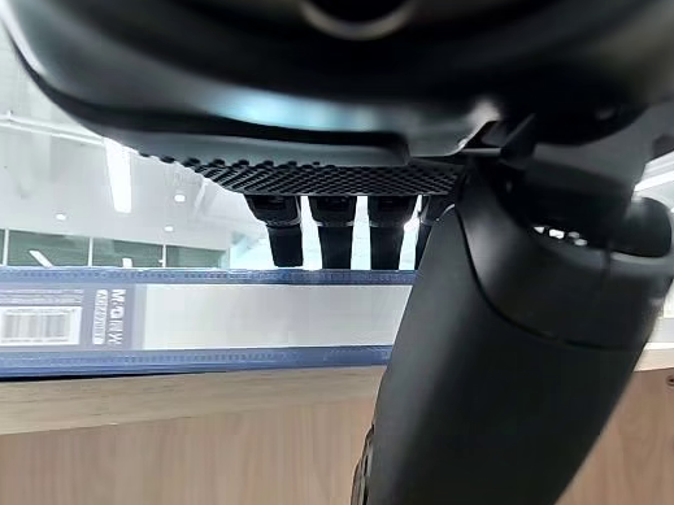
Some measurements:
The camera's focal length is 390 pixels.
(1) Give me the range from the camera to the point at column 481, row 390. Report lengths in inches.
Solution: 2.3 inches
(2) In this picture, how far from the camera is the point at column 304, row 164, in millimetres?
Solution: 74 millimetres
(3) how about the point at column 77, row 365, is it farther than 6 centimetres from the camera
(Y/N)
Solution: Y
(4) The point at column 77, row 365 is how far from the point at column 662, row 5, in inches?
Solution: 6.1 inches
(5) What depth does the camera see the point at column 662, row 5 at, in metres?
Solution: 0.040 metres
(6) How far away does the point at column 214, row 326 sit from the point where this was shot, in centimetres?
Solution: 13.6 centimetres
